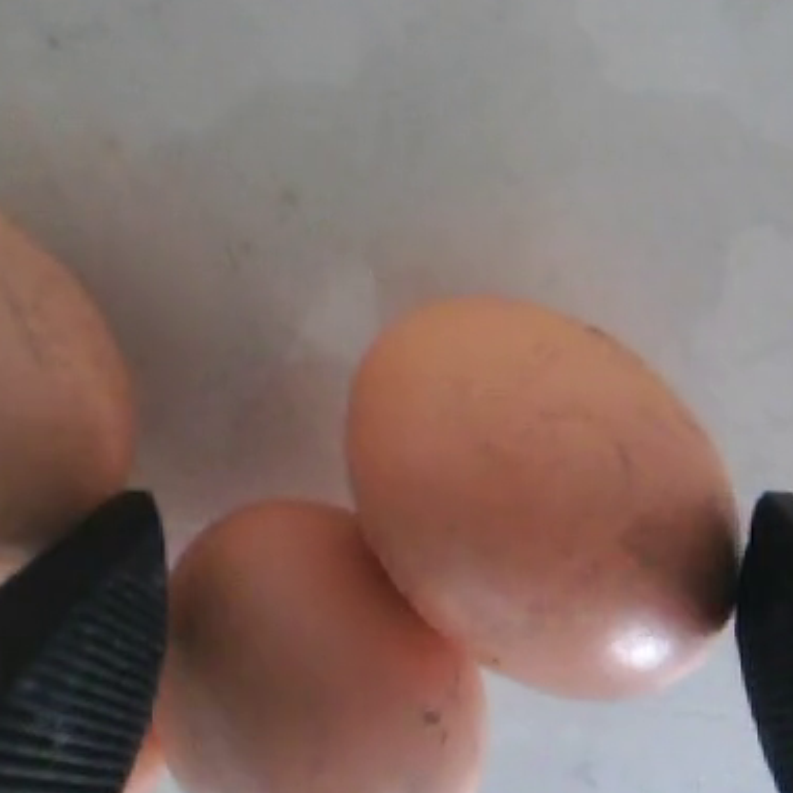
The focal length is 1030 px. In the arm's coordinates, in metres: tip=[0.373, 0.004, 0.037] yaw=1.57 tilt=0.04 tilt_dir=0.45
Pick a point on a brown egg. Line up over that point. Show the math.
Brown egg: pixel (318, 712)
Going straight down, the gripper lands at: (461, 564)
Error right in the image ≈ -0.016 m
Error up in the image ≈ -0.013 m
Image right, in the arm's axes = (cos(yaw), sin(yaw)) = (cos(1.57), sin(1.57)) = (0.001, 1.000)
Image up, in the arm's axes = (-sin(yaw), cos(yaw)) = (-1.000, 0.001)
Move = error right × image right + error up × image up = -0.016 × (0.001, 1.000) + (-0.013) × (-1.000, 0.001) = (0.013, -0.016) m
Target = tip + move = (0.373, 0.004) + (0.013, -0.016) = (0.386, -0.012) m
Length of the move = √(0.013² + (-0.016)²) = 0.021 m
Lined up before moving (within 0.02 m)? 0.021 ≥ 0.02, so no
